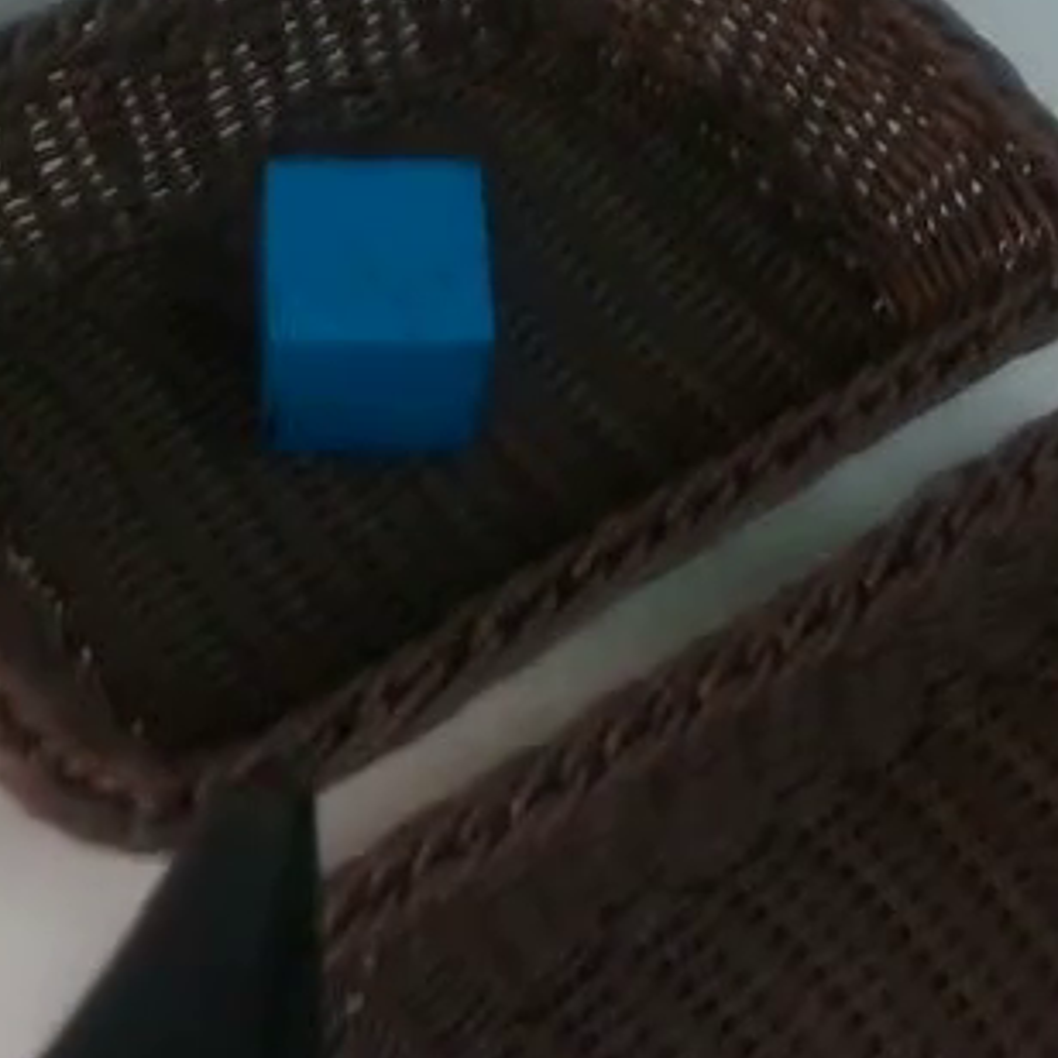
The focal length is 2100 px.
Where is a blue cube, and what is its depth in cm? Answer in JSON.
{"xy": [379, 321], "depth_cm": 45.2}
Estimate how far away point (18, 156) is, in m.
0.50
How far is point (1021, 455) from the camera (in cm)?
45.5
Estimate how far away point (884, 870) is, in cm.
45.5
